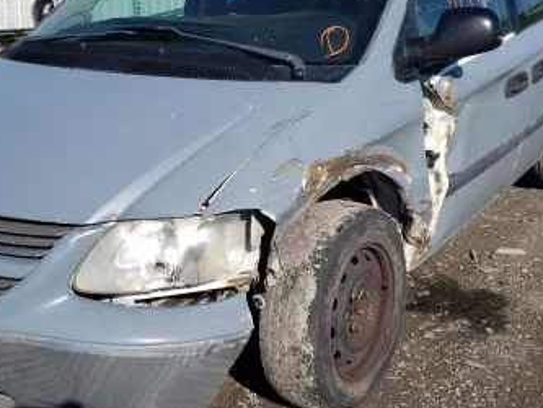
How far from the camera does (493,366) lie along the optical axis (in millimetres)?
3174

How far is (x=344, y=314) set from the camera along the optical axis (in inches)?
107

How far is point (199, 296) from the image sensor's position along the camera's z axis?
2301 millimetres

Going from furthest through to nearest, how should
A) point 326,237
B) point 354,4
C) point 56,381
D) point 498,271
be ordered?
1. point 498,271
2. point 354,4
3. point 326,237
4. point 56,381

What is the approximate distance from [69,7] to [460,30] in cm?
181

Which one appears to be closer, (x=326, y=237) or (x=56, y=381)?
(x=56, y=381)

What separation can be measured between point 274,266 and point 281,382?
403mm

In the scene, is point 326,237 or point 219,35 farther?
point 219,35

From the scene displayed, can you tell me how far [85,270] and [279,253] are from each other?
60 cm

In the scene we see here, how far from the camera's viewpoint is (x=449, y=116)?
3.15 meters

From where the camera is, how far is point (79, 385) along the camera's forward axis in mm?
2147

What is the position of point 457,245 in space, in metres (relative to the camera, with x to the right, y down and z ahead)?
(1.02, 0.23, 4.39)

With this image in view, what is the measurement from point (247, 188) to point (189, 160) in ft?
0.61

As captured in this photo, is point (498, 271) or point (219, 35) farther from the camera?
point (498, 271)

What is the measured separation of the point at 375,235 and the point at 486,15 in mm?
958

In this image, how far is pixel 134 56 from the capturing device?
118 inches

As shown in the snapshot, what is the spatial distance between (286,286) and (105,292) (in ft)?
1.85

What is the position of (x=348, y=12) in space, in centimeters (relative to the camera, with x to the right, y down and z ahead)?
(30, -74, 304)

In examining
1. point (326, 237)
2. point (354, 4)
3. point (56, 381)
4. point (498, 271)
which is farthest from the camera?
point (498, 271)

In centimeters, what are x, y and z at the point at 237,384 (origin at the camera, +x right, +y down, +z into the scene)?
(-13, 67, 305)

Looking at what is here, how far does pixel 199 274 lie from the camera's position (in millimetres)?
2266

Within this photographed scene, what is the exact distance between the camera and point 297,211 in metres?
2.48

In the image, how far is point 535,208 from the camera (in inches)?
196
